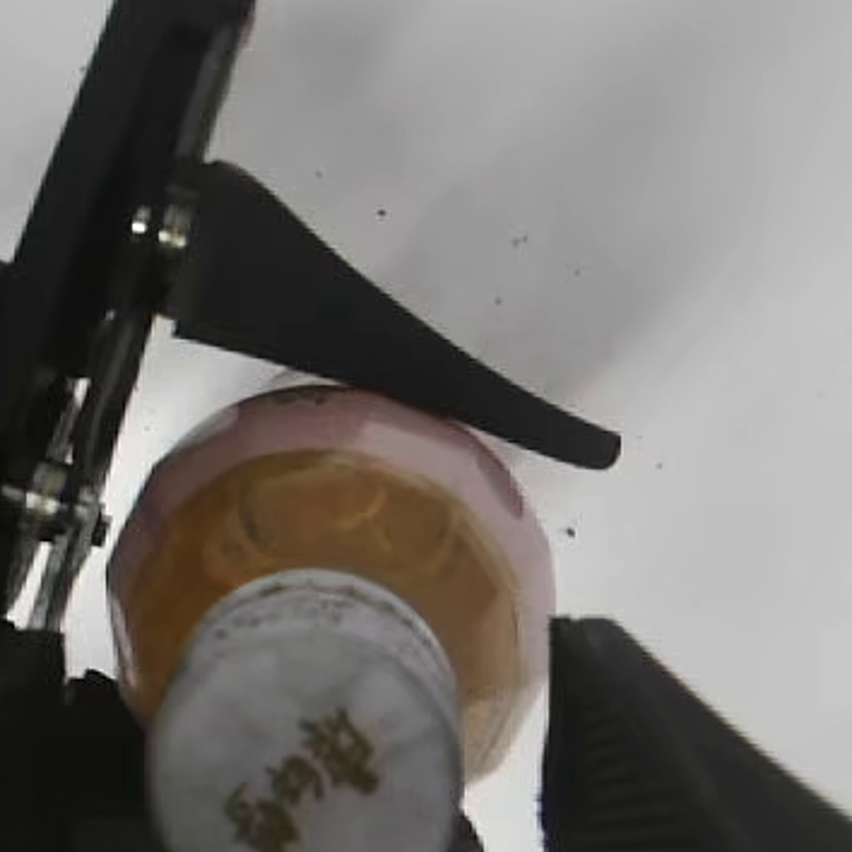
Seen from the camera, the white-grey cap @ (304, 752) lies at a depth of 11 cm.
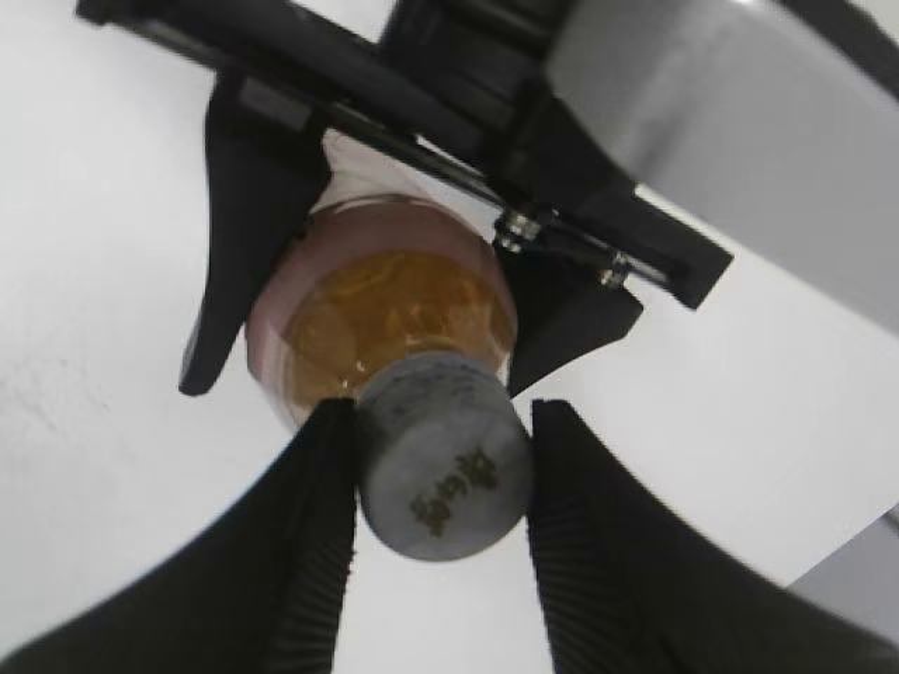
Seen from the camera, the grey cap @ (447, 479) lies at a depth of 10 cm.
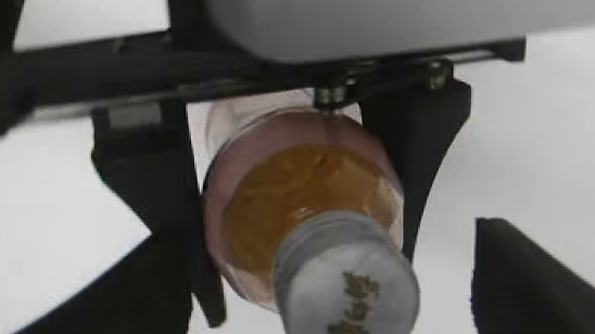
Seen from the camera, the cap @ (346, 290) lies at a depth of 11 cm.
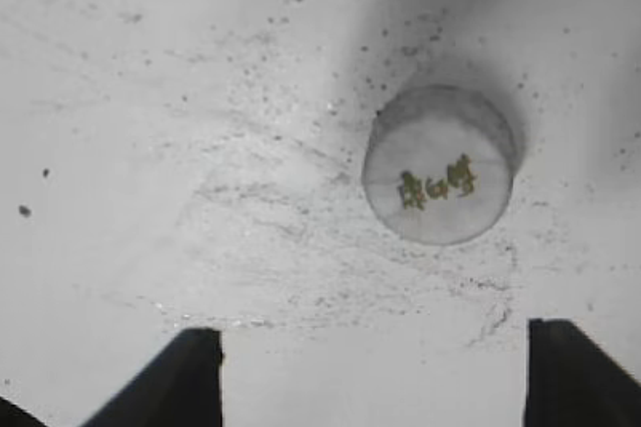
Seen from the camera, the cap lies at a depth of 15 cm.
